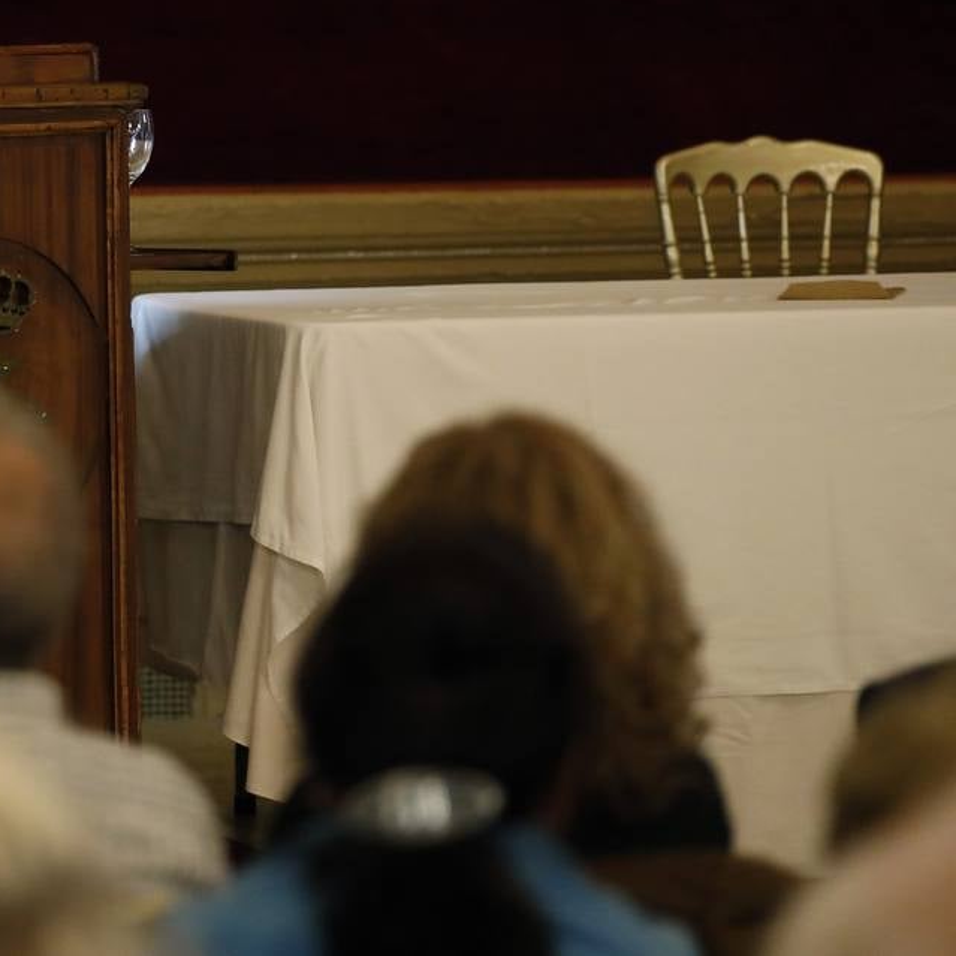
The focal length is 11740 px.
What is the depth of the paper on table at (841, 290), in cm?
1398.3
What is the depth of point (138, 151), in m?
13.47
